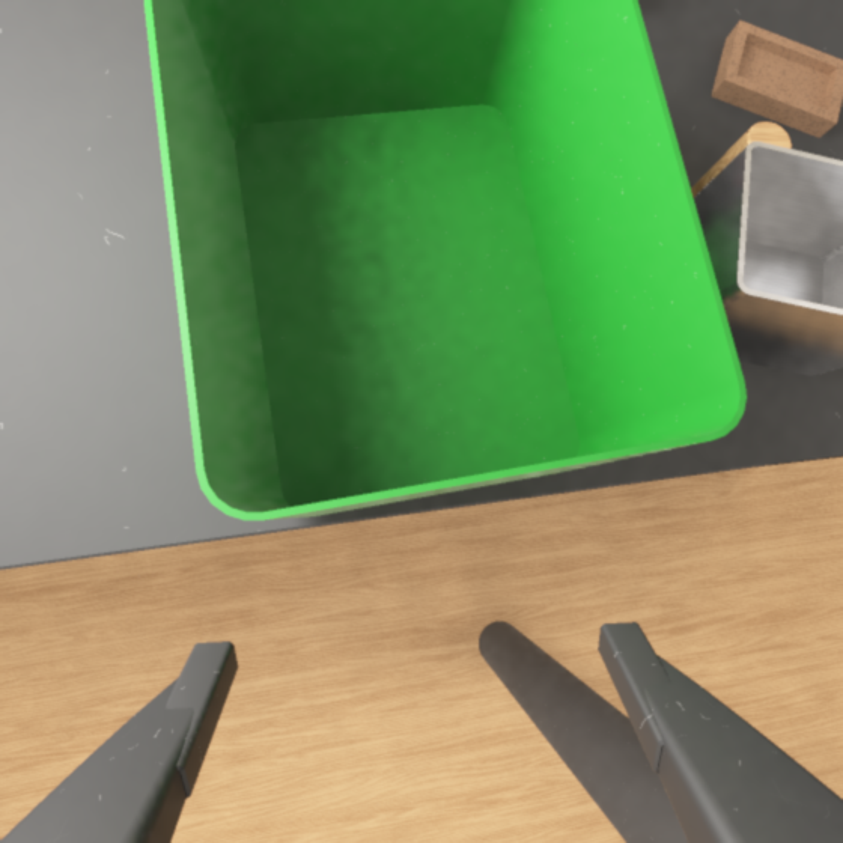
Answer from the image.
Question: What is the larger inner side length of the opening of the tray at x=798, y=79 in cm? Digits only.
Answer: 7.9

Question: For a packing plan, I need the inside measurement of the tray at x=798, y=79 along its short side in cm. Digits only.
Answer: 4.3

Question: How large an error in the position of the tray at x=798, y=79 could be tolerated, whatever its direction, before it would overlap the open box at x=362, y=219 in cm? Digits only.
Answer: 17.3

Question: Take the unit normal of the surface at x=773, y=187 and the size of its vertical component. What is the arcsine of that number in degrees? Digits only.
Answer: 0

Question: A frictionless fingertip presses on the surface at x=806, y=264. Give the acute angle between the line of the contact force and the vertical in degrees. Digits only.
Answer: 1

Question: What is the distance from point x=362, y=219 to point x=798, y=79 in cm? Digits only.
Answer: 37.8

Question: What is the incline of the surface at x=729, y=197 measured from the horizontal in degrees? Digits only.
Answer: 90

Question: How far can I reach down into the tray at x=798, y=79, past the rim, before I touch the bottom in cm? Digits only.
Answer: 0.8

